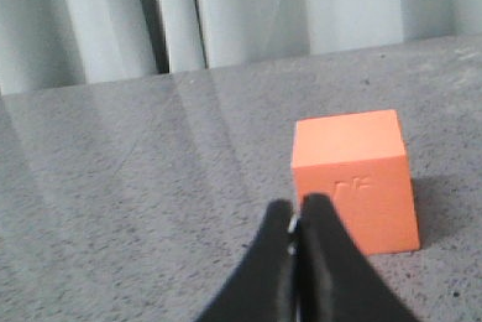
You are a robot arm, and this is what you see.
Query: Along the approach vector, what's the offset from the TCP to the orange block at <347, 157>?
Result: Estimated 18.6 cm.
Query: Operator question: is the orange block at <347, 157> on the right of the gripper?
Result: Yes
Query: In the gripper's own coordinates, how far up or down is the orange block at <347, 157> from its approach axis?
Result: The gripper should go 8.1 cm down.
